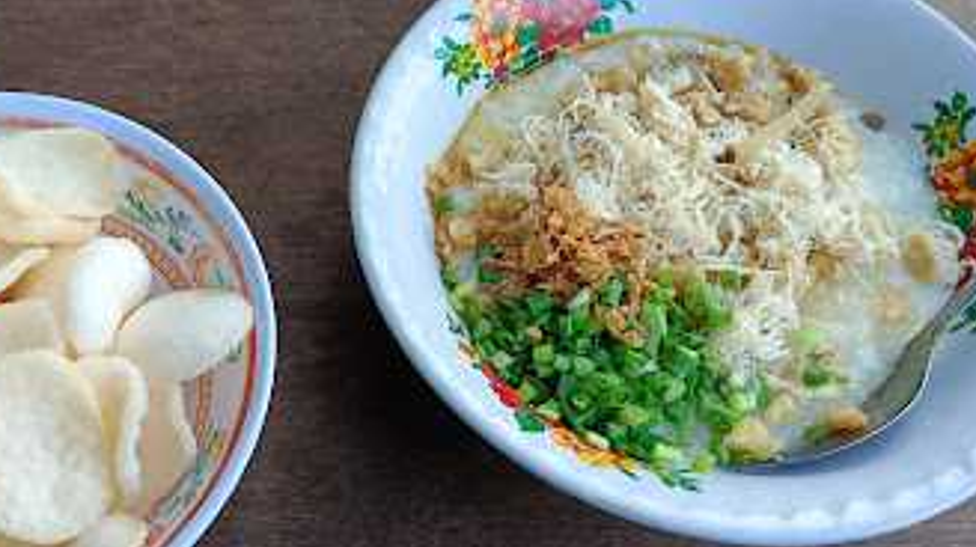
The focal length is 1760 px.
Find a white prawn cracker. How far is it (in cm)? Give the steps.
Location: (34, 450)
Edges: (19, 355), (49, 542)
Apparent size = sqrt((49 - 19)^2 + (542 - 355)^2) = 189 px
Physical size: about 4.7 cm
Depth = focal length * physical size / apparent size = 1760 * 4.7 / 189 = 43.8 cm
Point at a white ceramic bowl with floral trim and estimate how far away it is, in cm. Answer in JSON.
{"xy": [822, 37], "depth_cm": 54.6}
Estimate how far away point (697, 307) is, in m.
0.503
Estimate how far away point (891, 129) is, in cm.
54.3
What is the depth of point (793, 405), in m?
0.497
